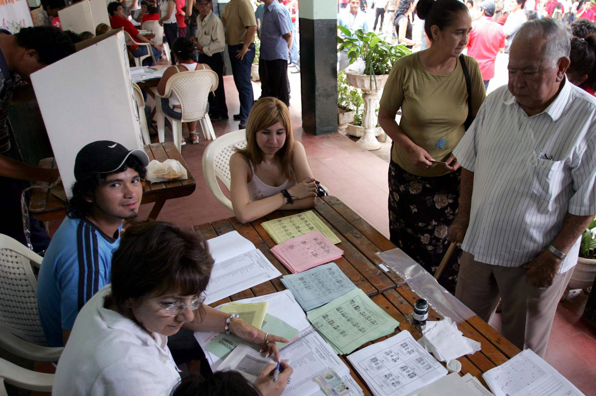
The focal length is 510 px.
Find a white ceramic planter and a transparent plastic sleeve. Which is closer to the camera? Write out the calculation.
White ceramic planter: at (369, 105), depth ≈ 461.0 cm
Transparent plastic sleeve: at (425, 286), depth ≈ 173.5 cm
Comparison: 173.5 < 461.0
Closer: transparent plastic sleeve
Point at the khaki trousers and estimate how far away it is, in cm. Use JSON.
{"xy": [515, 299], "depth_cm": 186.1}
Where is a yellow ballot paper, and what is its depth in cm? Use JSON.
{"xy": [297, 227], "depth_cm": 209.5}
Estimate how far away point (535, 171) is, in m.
1.641
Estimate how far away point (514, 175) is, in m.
1.695
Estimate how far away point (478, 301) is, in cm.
200.3
